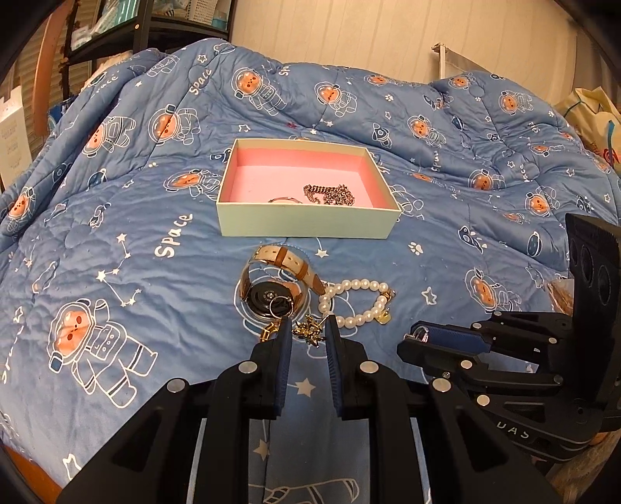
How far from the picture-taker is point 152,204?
26.0 centimetres

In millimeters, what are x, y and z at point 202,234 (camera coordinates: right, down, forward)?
(-118, -29, 241)

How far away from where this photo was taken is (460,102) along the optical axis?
1.711 ft

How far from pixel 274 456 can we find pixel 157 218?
0.272 m

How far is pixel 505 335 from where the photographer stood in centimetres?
11.6

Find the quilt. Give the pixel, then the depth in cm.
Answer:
[116, 240], 20.7 cm

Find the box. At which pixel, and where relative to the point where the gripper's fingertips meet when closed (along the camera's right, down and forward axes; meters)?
(306,229), offset (-0.004, -0.069, 0.127)

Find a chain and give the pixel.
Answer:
[330, 193]

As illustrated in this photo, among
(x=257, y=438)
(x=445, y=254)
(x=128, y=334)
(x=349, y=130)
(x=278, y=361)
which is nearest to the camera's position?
(x=278, y=361)

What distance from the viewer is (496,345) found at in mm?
121

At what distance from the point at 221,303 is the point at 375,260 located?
0.165 metres

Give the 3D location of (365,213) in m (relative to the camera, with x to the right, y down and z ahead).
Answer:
(0.060, -0.051, 0.248)

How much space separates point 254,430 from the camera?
0.119m

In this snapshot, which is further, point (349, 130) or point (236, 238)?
point (349, 130)

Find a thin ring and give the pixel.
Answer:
[285,198]

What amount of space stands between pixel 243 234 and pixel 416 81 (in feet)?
4.607

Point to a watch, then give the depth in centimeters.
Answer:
[271,291], 20.1 centimeters

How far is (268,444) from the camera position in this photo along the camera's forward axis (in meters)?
0.114

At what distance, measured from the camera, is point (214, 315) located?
177 mm

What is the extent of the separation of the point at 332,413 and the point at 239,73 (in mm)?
572

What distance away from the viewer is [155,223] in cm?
23.7

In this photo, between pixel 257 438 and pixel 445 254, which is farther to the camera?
pixel 445 254
